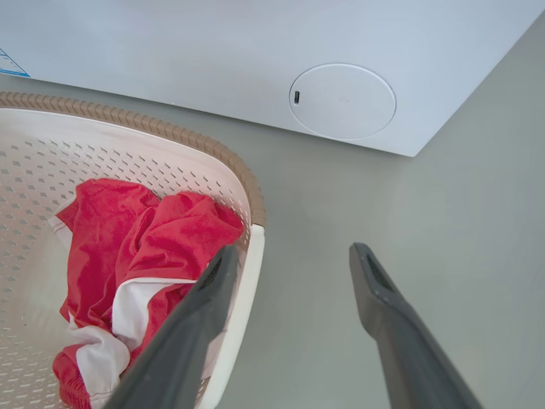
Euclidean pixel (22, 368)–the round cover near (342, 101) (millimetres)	379
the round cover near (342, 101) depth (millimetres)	289
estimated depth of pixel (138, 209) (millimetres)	291
